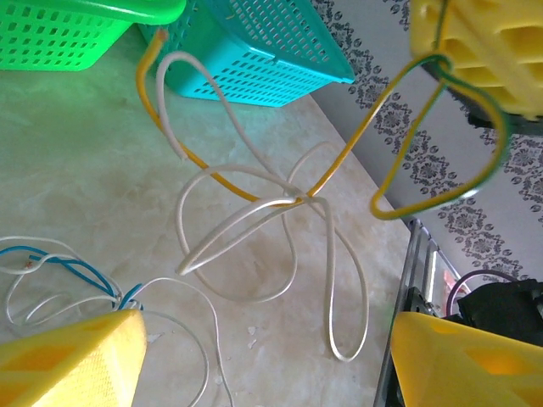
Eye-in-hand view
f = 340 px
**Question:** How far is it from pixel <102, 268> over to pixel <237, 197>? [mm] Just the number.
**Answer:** 148

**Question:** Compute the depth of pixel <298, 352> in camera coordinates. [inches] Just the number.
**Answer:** 11.1

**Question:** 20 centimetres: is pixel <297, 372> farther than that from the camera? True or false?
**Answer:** True.

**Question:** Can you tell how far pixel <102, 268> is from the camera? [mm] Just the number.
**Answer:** 206

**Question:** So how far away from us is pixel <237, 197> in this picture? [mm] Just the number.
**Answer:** 325

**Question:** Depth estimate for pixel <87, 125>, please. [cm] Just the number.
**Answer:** 24.7

